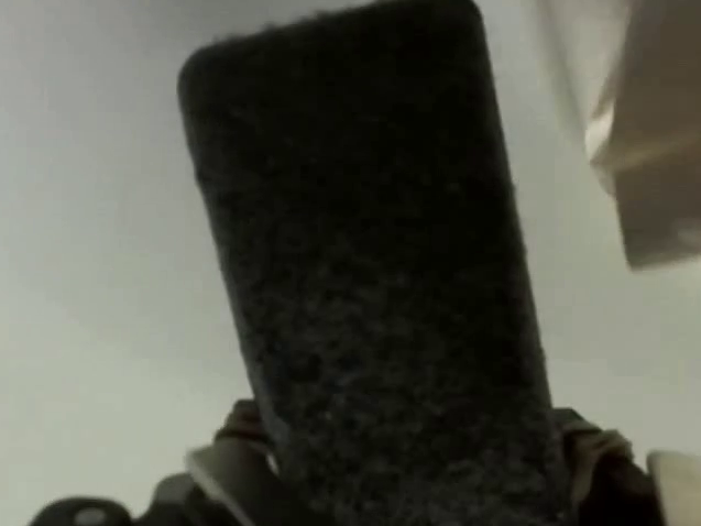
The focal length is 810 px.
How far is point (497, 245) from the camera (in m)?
0.133
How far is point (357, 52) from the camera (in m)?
0.126
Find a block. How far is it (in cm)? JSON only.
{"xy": [371, 266], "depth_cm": 13.3}
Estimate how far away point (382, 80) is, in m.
0.127
